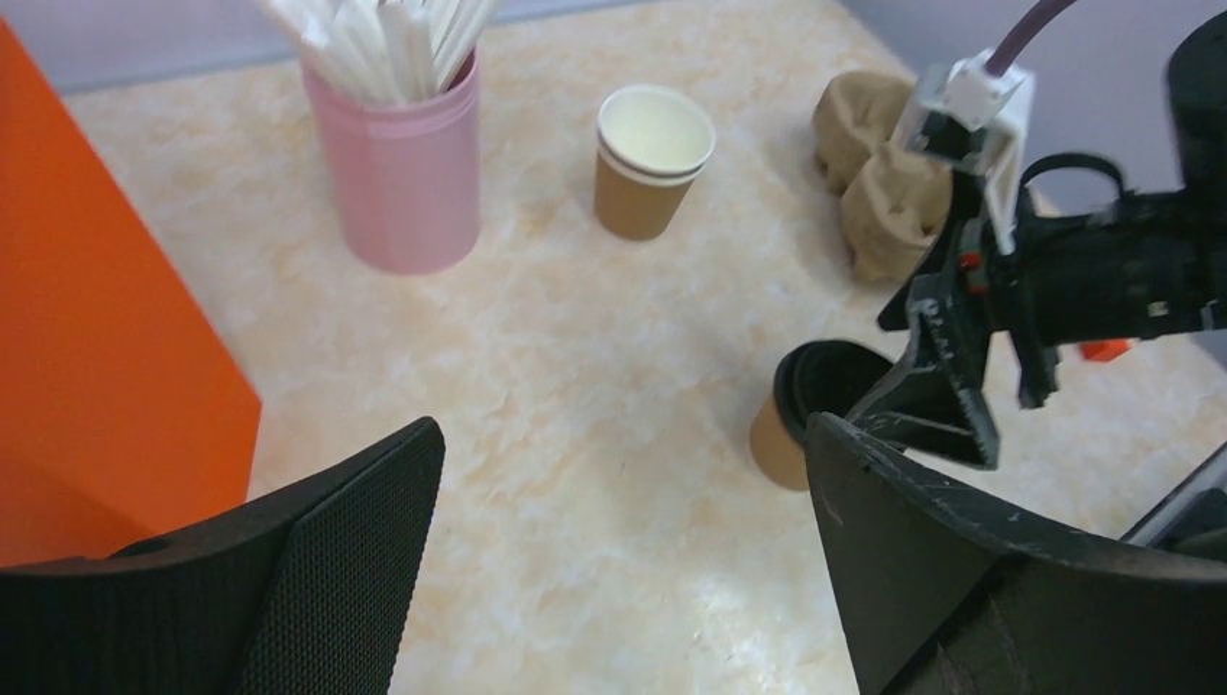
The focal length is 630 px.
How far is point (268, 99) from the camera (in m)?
0.539
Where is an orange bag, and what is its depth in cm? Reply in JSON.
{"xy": [129, 420], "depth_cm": 24.8}
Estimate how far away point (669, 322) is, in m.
0.504
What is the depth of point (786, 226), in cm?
58.4
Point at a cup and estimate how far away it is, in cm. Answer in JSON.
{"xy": [653, 126], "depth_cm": 46.5}
